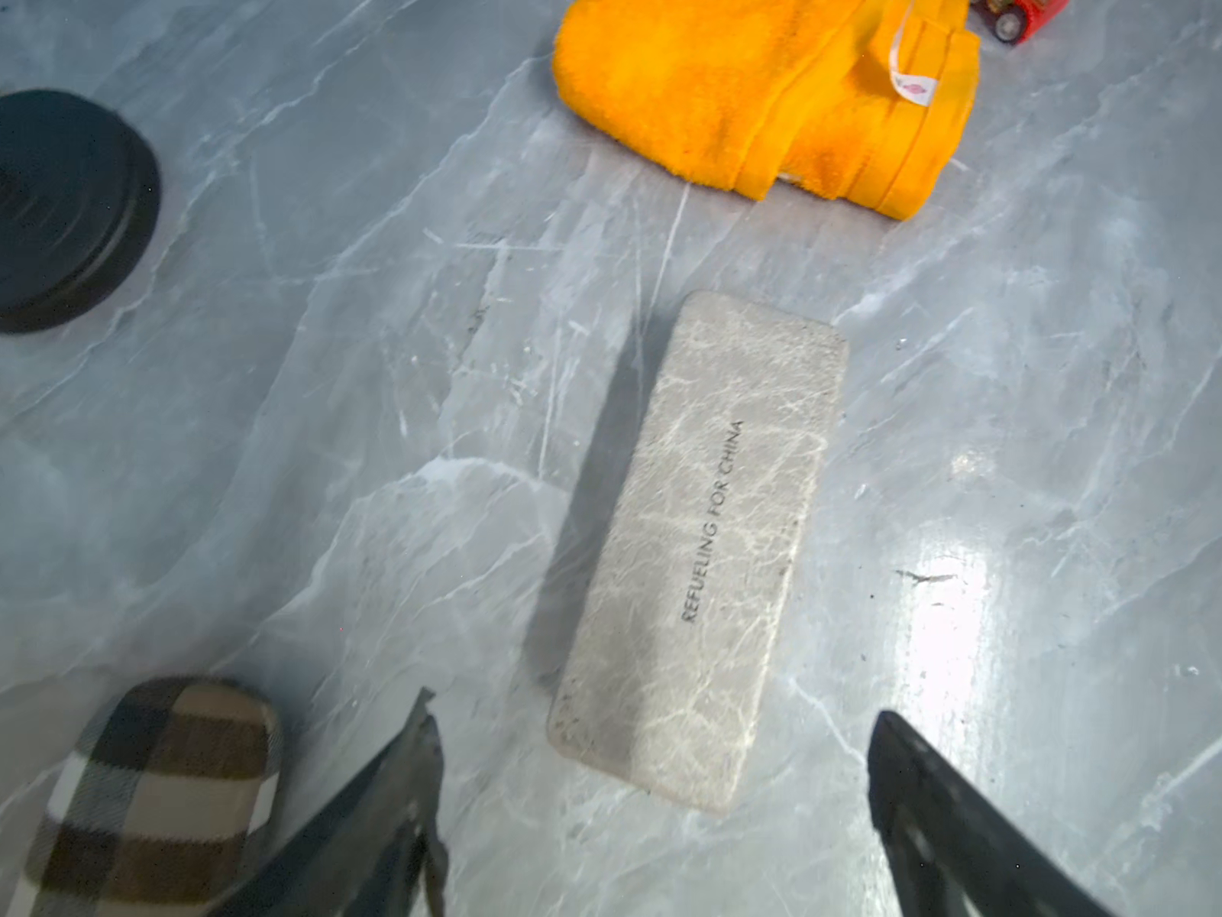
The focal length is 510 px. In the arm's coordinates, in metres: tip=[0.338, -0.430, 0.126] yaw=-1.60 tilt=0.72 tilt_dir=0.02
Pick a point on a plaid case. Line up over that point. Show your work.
Plaid case: pixel (156, 793)
Spot straight below the gripper: (670, 676)
Error right in the image ≈ -0.161 m
Error up in the image ≈ -0.033 m
Image right, in the arm's axes = (cos(yaw), sin(yaw)) = (cos(-1.60), sin(-1.60)) = (-0.029, -1.000)
Image up, in the arm's axes = (-sin(yaw), cos(yaw)) = (1.000, -0.029)
Move = error right × image right + error up × image up = -0.161 × (-0.029, -1.000) + (-0.033) × (1.000, -0.029) = (-0.028, 0.162) m
Target = tip + move = (0.338, -0.430) + (-0.028, 0.162) = (0.310, -0.268) m
Length of the move = √((-0.028)² + 0.162²) = 0.164 m
Already lined up (within 0.02 m)? 0.164 ≥ 0.02, so no
